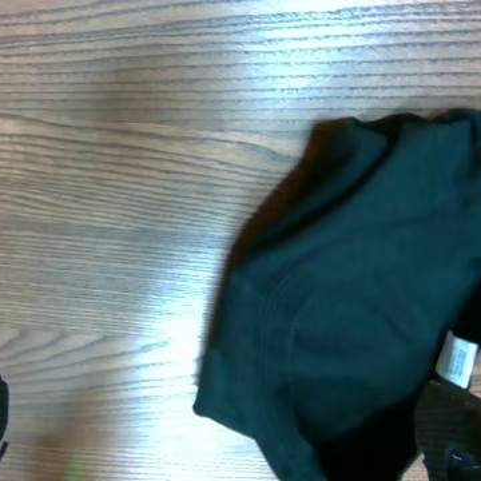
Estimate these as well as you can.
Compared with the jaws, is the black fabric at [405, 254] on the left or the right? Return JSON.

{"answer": "right"}

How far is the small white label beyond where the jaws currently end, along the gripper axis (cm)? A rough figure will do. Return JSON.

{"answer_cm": 17}

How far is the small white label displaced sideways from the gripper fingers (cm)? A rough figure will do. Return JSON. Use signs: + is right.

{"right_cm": 18}

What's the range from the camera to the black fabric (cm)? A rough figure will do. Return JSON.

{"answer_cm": 29}

